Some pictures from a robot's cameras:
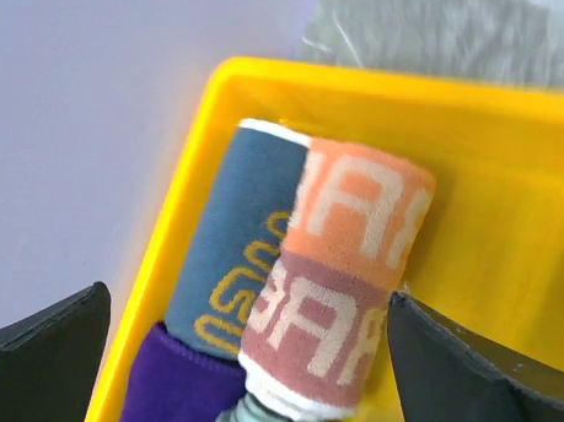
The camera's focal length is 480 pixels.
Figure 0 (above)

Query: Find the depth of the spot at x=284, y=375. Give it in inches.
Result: about 8.8 inches
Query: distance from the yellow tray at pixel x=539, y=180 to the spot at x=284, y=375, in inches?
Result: about 6.1 inches
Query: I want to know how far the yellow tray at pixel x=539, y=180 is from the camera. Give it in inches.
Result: about 9.4 inches
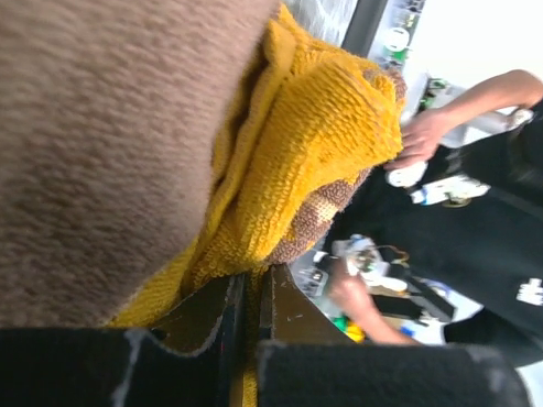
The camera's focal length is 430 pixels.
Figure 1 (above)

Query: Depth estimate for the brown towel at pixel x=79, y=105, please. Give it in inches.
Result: about 2.2 inches
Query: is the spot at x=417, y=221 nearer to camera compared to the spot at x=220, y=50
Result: nope
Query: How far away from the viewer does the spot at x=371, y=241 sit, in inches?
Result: about 39.6 inches
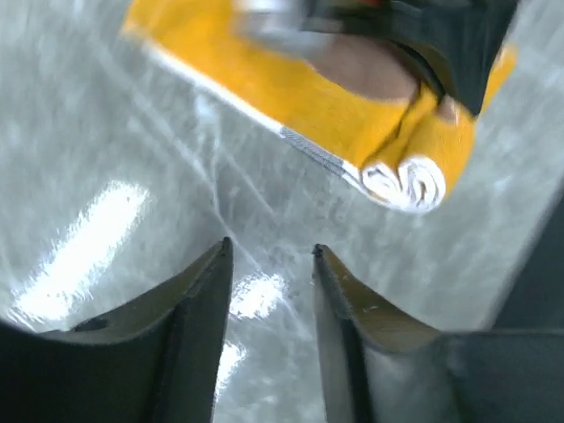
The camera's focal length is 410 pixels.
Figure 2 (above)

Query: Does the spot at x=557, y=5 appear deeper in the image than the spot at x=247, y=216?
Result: yep
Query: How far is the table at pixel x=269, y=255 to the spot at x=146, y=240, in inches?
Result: about 3.1 inches
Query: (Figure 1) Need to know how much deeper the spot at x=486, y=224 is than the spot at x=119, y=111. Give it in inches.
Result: about 32.8 inches
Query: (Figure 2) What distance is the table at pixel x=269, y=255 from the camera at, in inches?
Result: about 10.8 inches
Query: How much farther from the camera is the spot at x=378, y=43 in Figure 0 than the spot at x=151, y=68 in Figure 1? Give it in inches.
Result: 10.0 inches
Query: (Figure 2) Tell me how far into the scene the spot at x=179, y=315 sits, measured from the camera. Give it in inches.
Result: about 3.3 inches
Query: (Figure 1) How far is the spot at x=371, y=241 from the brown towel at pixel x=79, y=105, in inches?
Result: about 38.9 inches
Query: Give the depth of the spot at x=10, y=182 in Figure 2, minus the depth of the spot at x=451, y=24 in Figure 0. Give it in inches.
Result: -2.2 inches
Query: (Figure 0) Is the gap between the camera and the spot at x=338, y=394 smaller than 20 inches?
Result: yep
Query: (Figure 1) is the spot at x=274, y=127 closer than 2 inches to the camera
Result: nope
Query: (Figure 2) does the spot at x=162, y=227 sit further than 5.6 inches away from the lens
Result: yep
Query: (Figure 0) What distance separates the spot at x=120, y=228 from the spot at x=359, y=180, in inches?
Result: about 5.9 inches
